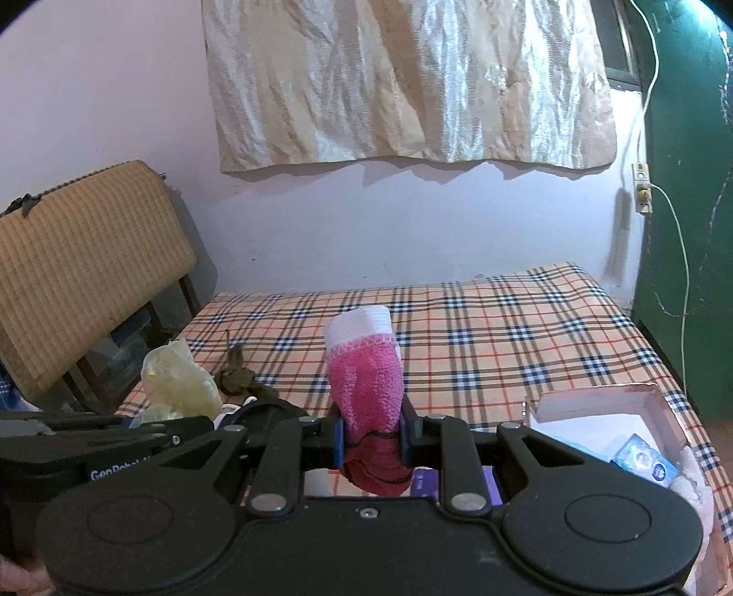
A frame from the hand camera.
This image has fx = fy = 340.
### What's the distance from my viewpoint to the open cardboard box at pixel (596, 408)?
around 34.0 cm

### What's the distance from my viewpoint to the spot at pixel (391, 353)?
around 12.0 cm

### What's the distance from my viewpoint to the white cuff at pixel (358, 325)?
around 12.5 cm

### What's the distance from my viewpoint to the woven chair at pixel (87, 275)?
around 68.6 cm

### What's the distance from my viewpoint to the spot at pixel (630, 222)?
around 89.4 cm

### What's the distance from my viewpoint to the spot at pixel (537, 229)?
around 98.6 cm

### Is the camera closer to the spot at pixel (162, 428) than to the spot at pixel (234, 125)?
yes

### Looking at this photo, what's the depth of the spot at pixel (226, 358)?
around 56.6 cm

